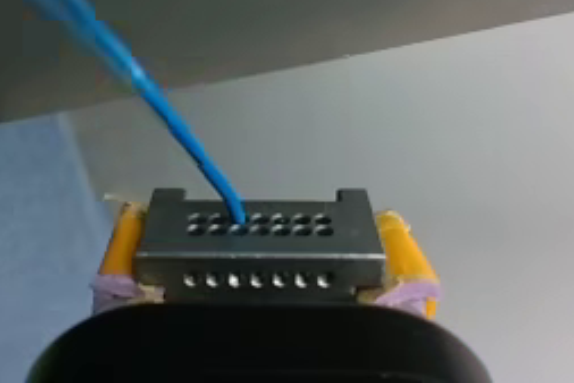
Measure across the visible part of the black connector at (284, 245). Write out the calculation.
Real span ≈ 4.5 cm
Edges: (137, 245), (382, 245)
Span in the image = 382 − 137 = 245 px
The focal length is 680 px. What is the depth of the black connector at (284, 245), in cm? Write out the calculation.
Depth = focal length × real span ÷ span in the image = 680 × 4.5 ÷ 245 = 12.5 cm
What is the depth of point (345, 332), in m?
0.092
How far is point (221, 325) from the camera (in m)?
0.093
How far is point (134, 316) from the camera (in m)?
0.095
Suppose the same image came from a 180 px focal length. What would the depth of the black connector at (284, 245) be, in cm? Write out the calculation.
Depth = focal length × real span ÷ span in the image = 180 × 4.5 ÷ 245 = 3.3 cm
